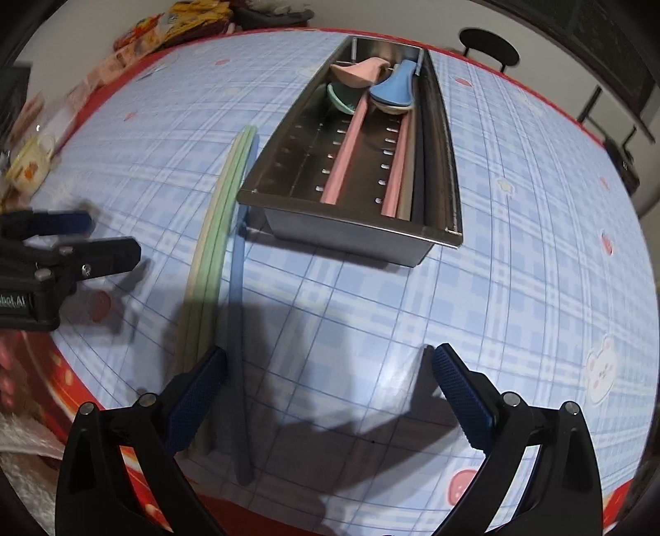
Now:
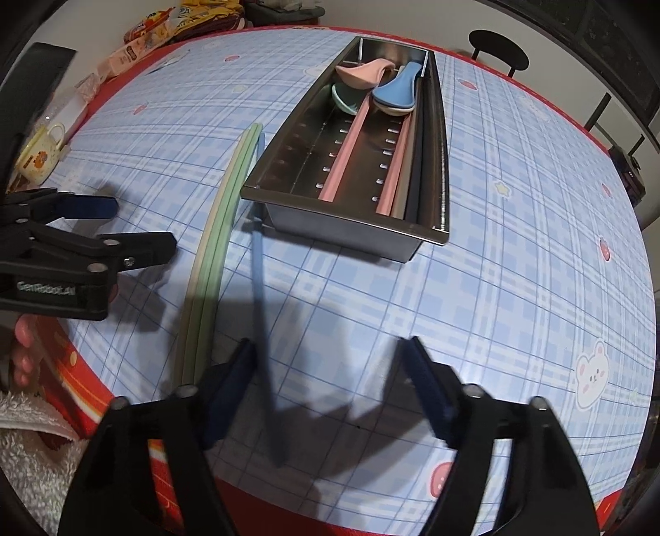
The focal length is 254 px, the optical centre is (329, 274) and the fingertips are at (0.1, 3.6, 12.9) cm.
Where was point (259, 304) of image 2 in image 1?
[260, 317]
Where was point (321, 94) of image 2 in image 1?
[316, 94]
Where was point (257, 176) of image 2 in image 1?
[253, 180]
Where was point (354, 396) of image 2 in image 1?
[367, 410]
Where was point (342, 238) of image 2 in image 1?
[346, 244]
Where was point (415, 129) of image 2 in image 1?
[415, 128]
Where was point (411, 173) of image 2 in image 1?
[414, 173]
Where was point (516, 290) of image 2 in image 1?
[525, 289]
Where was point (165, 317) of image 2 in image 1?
[161, 333]
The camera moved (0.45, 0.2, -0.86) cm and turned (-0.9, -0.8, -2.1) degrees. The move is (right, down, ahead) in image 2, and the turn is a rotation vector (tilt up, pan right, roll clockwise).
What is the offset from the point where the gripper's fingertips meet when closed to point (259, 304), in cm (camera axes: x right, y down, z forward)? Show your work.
In image 1: (260, 317)
Lens distortion: small
Corrected for the turn = (260, 317) rotated by (0.9, 0.8, 2.1) degrees = (263, 310)
Parallax in y = 310 - 304 = 6 px, too small to triangulate
Estimated depth ~ 13.1 cm
Right of the camera = (x - centre x) * depth / focal length = (259 - 329) * 13.1 / 254 = -3.6 cm
Down from the camera = (y - centre y) * depth / focal length = (304 - 274) * 13.1 / 254 = 1.5 cm
Offset = (right, down, depth) - fingertips = (-3.6, 1.5, 13.1) - (0.1, 3.6, 12.9) = (-3.7, -2.1, 0.2) cm
Between the fingers? no
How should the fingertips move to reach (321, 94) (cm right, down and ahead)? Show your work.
In image 1: (316, 94)
Lens distortion: too large to triangulate
Estimated depth ~ 15.2 cm
Right of the camera ~ -0.6 cm
Down from the camera ~ -13.2 cm
Offset = (right, down, depth) - fingertips = (-0.6, -13.2, 15.2) - (0.1, 3.6, 12.9) = (-0.7, -16.8, 2.3) cm
Between the fingers? no
